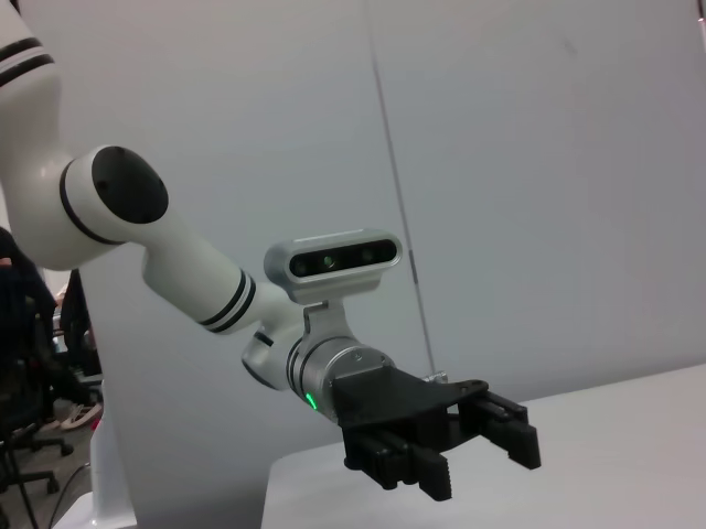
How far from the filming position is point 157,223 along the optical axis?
0.457 m

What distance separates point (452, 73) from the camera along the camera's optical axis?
32.08 inches

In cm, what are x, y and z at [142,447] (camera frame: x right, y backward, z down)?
(-26.8, -83.0, 22.5)

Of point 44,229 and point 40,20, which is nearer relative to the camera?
point 44,229

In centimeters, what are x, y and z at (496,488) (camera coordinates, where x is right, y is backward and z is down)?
(13.0, -64.0, 21.2)

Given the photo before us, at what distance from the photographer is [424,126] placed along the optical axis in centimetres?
81.9

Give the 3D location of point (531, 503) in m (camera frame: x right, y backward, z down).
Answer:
(0.153, -0.604, 0.213)

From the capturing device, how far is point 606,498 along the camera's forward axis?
58.9cm

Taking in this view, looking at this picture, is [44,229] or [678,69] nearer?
[44,229]

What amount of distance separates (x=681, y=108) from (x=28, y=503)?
2255 mm

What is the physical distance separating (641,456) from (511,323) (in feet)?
0.798

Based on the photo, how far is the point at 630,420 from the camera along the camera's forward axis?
2.424 ft

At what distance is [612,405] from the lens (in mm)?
791

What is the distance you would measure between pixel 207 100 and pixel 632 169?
0.530 metres

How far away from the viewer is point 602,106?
0.834 metres

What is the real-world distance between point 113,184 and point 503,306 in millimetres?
551

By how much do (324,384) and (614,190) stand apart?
552 millimetres

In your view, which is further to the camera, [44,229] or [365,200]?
[365,200]

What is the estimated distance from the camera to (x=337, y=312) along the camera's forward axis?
0.495m

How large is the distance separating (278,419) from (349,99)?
1.326 ft

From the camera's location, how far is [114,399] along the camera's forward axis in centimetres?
82.1
